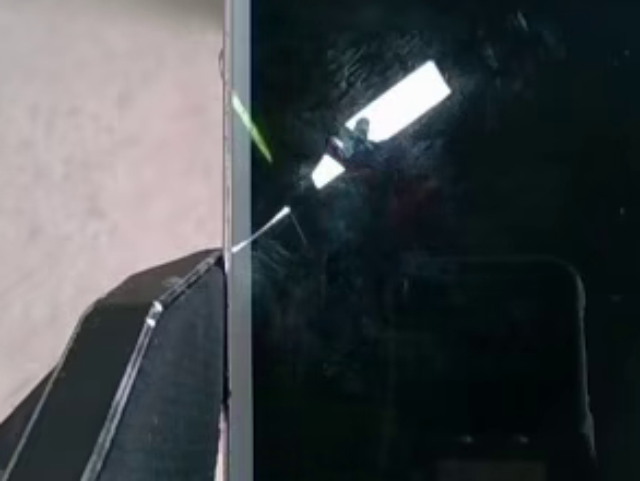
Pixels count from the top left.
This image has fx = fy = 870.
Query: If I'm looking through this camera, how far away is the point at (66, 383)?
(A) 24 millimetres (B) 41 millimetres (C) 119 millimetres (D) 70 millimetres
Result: D
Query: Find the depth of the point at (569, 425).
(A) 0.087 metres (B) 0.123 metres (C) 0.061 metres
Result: A
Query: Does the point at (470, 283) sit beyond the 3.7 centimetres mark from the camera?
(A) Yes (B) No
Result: A
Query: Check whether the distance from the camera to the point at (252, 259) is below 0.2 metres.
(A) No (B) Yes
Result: B
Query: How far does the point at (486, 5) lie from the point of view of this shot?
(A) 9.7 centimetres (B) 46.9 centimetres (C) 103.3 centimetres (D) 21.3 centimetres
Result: A
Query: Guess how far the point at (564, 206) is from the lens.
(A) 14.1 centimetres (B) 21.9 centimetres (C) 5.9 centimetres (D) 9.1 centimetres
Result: D
